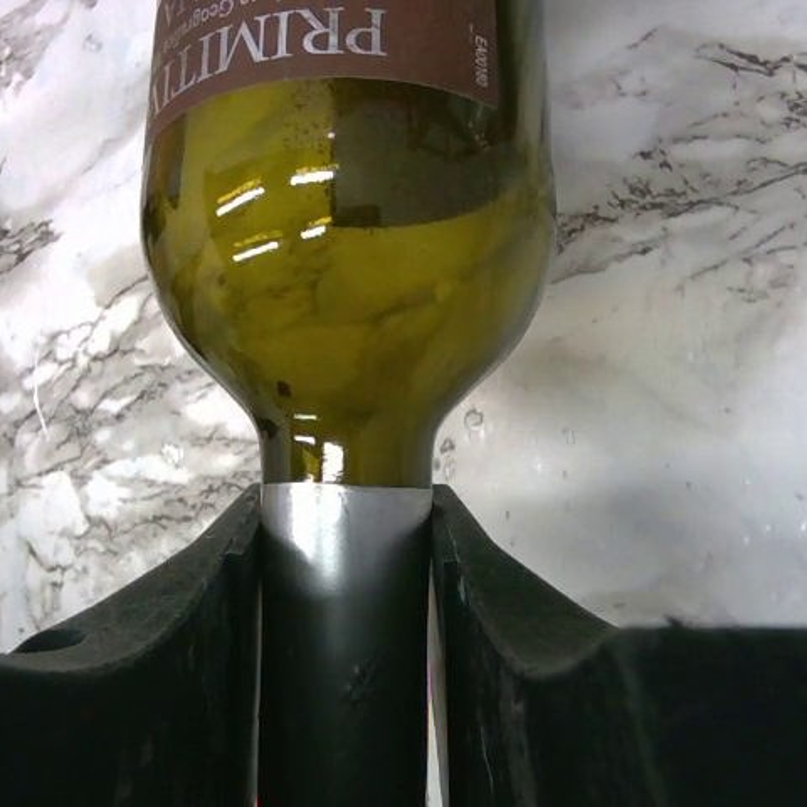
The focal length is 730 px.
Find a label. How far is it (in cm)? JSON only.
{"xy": [231, 42], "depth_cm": 10.4}
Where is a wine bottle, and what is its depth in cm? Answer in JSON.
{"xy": [348, 200], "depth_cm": 10.1}
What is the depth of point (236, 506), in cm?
12.9
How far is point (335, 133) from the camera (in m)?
0.101
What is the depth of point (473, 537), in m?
0.113
